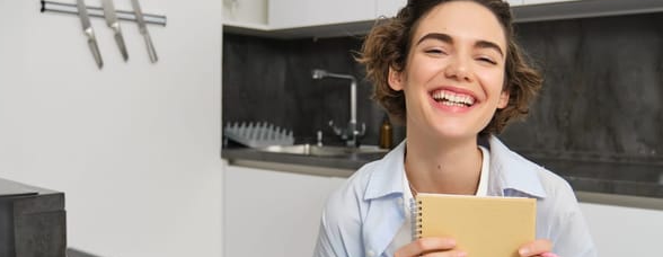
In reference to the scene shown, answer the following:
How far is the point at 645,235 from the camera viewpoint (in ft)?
4.90

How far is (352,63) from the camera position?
9.20 feet

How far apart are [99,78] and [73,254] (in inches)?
54.9

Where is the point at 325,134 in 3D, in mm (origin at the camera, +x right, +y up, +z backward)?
(-28, -28, -2927)

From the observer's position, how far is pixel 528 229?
0.80m

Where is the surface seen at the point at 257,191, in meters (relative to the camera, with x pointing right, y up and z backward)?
(-0.27, -0.23, -2.34)

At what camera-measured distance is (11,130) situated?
74.5 inches

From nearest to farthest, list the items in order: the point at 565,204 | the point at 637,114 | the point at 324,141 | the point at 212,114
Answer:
the point at 565,204, the point at 637,114, the point at 212,114, the point at 324,141

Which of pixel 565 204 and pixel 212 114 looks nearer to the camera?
pixel 565 204

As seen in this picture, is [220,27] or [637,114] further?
[220,27]

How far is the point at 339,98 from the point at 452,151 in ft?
5.99

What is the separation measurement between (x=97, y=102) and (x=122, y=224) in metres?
0.43

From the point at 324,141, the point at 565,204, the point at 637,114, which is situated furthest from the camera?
the point at 324,141

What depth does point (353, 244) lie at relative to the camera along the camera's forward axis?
41.9 inches

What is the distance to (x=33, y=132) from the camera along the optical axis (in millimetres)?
1937

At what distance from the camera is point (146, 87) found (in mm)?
2209

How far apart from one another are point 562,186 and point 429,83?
0.30 meters

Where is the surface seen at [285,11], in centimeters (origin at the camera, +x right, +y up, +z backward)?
(-19, 48, -257)

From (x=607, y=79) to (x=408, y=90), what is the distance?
1.33m

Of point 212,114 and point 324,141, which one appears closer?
point 212,114

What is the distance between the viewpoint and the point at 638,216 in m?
1.50

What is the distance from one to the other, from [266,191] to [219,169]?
26 centimetres

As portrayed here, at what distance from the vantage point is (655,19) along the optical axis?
78.2 inches
